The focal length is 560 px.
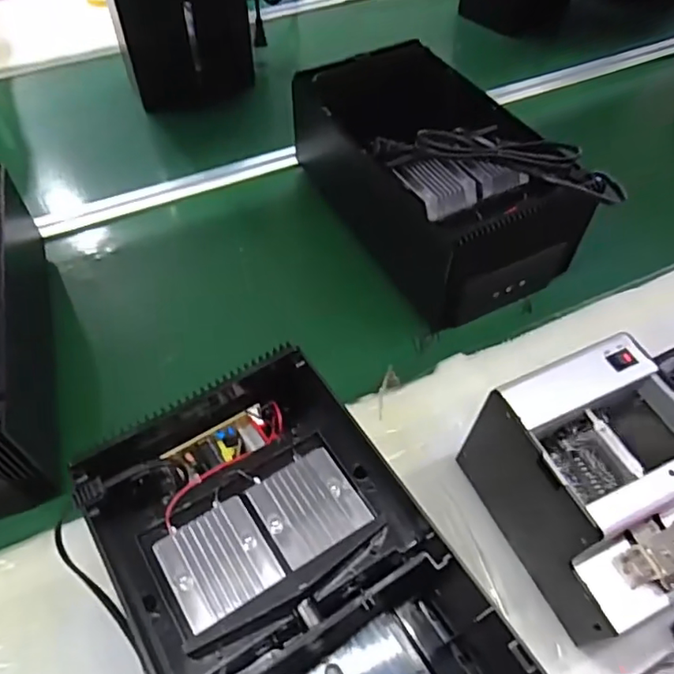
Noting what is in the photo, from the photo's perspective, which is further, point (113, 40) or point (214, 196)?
point (113, 40)

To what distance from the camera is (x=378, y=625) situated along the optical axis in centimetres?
44.2

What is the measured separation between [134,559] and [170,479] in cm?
6.6

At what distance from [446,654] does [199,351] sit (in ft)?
1.326

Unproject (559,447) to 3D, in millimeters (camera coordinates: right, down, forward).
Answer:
(185, 94, 469)

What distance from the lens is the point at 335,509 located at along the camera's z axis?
401 millimetres

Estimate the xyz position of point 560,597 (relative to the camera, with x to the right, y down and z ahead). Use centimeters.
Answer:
(18.3, 21.5, 45.5)

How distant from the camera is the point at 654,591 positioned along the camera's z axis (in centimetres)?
40.8

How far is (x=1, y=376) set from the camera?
0.445m

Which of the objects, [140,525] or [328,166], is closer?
[140,525]

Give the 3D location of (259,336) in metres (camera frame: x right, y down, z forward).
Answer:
(-0.093, 0.001, 0.665)

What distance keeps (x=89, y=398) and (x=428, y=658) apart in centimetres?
40.9

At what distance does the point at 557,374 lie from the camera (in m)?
0.431

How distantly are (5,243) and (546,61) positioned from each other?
42.54 inches

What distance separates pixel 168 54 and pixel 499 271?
614 mm

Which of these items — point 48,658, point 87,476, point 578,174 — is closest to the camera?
point 87,476

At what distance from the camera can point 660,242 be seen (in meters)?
1.083

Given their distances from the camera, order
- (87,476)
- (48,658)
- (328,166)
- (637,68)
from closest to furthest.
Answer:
(87,476)
(48,658)
(328,166)
(637,68)

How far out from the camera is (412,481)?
527 millimetres

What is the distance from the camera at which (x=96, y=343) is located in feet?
2.069

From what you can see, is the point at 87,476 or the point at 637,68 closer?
the point at 87,476

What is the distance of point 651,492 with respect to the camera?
0.386 metres

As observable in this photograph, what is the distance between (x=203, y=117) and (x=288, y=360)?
0.666 meters
